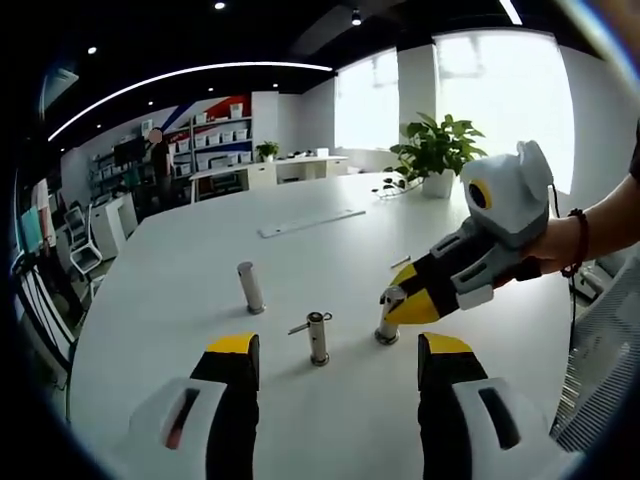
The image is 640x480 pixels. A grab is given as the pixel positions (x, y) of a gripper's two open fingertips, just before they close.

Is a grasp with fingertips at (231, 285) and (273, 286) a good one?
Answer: Yes

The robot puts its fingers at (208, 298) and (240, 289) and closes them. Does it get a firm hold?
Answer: No

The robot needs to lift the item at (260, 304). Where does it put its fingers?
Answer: [[234, 291], [267, 283]]

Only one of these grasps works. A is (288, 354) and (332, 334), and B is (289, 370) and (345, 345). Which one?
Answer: A

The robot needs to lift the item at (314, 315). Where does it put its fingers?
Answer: [[300, 320], [325, 368]]

